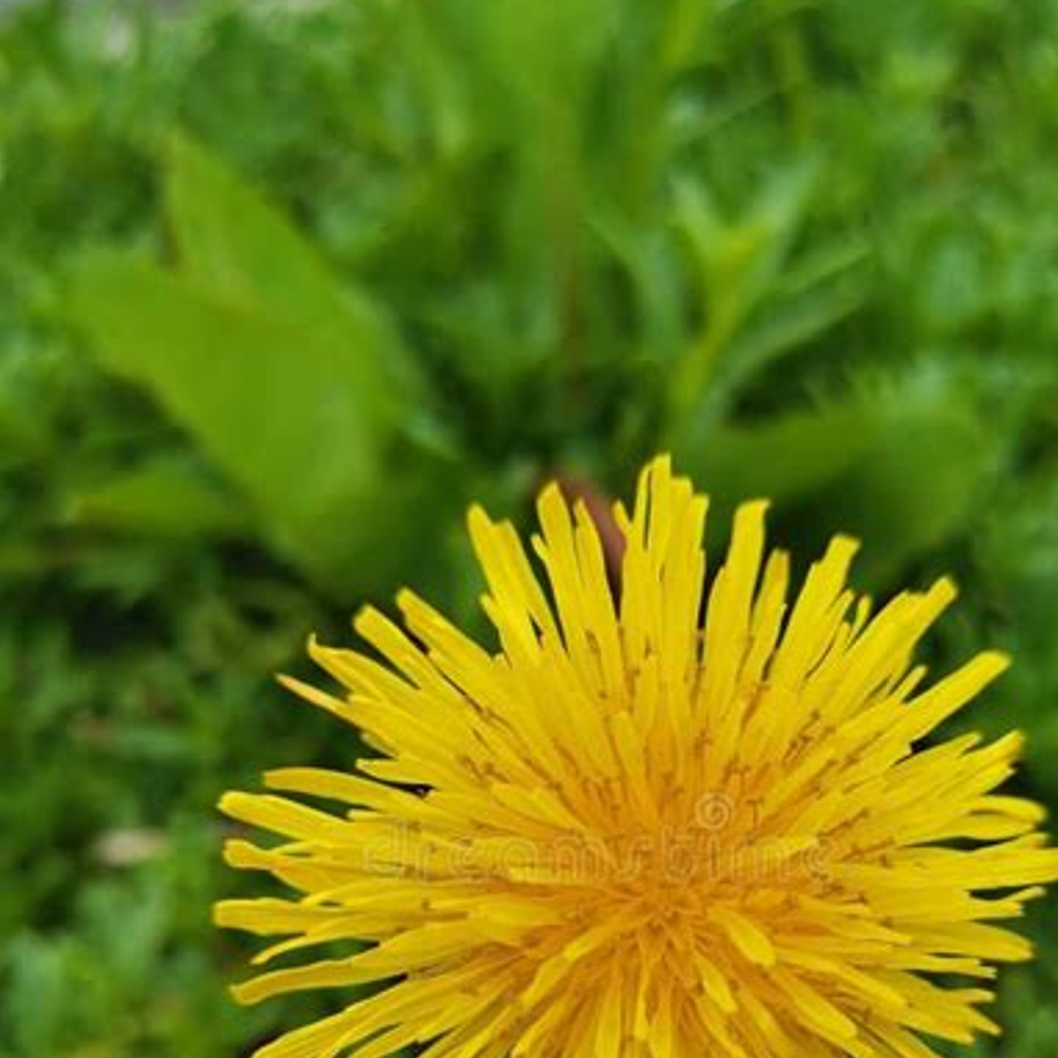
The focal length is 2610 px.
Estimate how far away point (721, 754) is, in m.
0.145
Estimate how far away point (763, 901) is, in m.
0.144
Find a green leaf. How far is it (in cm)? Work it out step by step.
Location: (247, 402)
Edges: (92, 256), (375, 524)
Size in pixels = √((375 - 92)² + (524 - 256)²) = 390 px
Physical size ≈ 3.0 cm
Depth = focal length × physical size / size in pixels = 2610 × 3.0 / 390 = 20.1 cm
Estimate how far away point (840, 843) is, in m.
0.144
